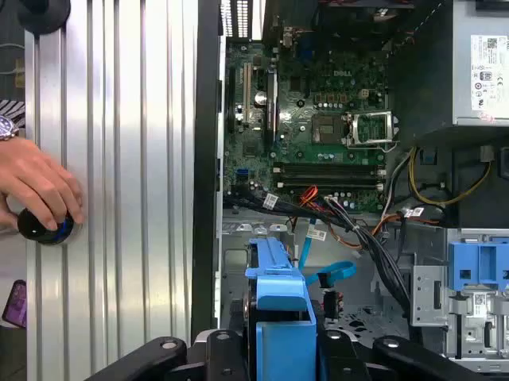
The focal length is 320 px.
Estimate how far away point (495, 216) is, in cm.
39.3
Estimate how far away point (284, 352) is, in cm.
10.8
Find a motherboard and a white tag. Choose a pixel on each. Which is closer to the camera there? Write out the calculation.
Motherboard: pixel (308, 121), depth ≈ 45.6 cm
White tag: pixel (479, 297), depth ≈ 31.0 cm
Comparison: 31.0 < 45.6
Closer to the camera: white tag
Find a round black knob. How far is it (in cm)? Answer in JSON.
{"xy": [30, 228], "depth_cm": 41.6}
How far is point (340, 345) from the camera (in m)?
0.106
